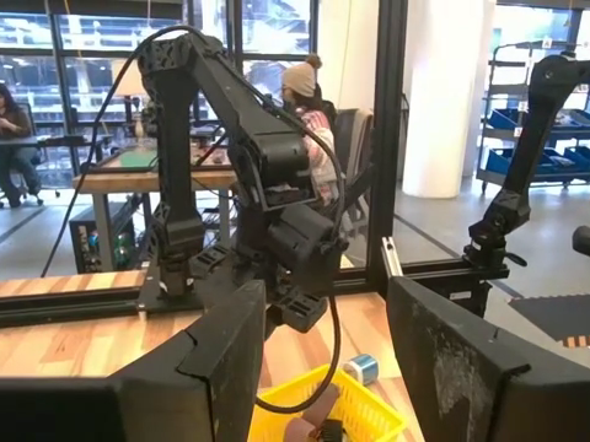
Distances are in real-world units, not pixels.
Input: What's the spatial distance between the point at [409, 294] and the point at [15, 306]? Spell it out.
Output: seventy-seven centimetres
Input: Looking at this photo, what's the depth of the point at [578, 129]? Spell it out.
Output: four hundred twenty-five centimetres
Input: How far is the point at [546, 33] from the point at [221, 267]? Spell it out.
Output: five hundred twelve centimetres
Input: Is the point at [221, 267] farther from the camera than the point at [439, 298]?
Output: yes
Input: Give me the depth of the point at [546, 33]. Spell it out.
Output: four hundred twenty-five centimetres
Input: Find how much deeper the point at [558, 32] is than the point at [409, 294] in this image. Spell it out.
Output: four hundred fifteen centimetres
Input: Can you tell how far the point at [15, 306] is from the camera? Spell it out.
Output: sixty-six centimetres
